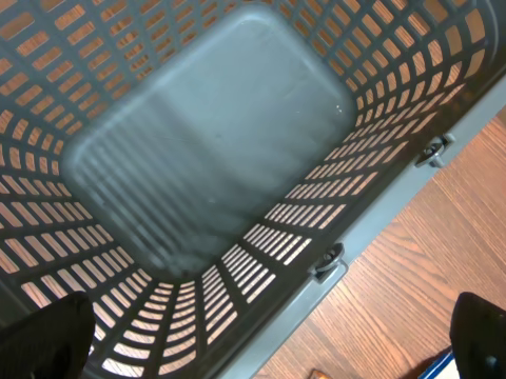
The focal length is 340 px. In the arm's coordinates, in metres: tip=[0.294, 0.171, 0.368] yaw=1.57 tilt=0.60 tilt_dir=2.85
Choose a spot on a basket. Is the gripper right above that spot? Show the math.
Basket: pixel (185, 143)
Where the gripper would land: (211, 247)
Error right in the image: about -0.039 m
Error up in the image: about 0.133 m
Image right, in the arm's axes = (cos(yaw), sin(yaw)) = (cos(1.57), sin(1.57)) = (0.001, 1.000)
Image up, in the arm's axes = (-sin(yaw), cos(yaw)) = (-1.000, 0.001)
Move = error right * image right + error up * image up = -0.039 * (0.001, 1.000) + 0.133 * (-1.000, 0.001) = (-0.133, -0.039) m
New position = tip + move = (0.294, 0.171) + (-0.133, -0.039) = (0.161, 0.132) m
Length of the move = sqrt((-0.133)^2 + (-0.039)^2) = 0.139 m
Lined up (within 0.02 m)? 0.139 >= 0.02, so no
